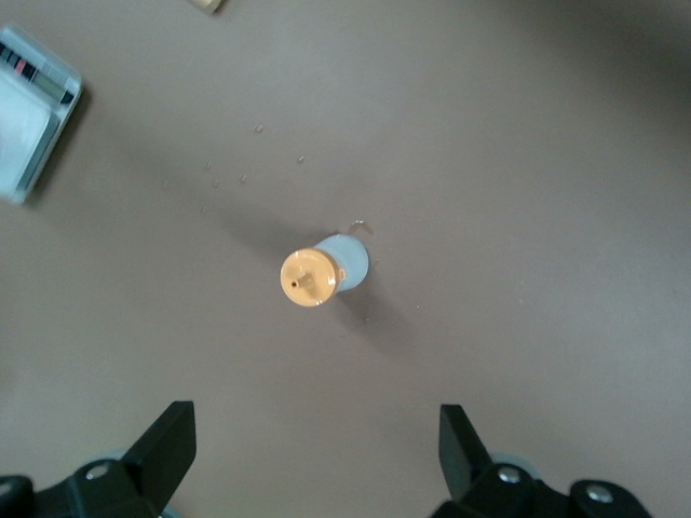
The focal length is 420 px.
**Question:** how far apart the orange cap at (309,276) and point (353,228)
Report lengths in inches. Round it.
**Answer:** 6 in

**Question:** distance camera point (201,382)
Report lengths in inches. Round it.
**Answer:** 23 in

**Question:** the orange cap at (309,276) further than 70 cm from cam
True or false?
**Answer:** False

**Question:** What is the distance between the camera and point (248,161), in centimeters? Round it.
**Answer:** 55 cm

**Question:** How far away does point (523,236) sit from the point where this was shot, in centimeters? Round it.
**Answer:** 50 cm

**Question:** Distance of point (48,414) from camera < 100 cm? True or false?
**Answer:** True

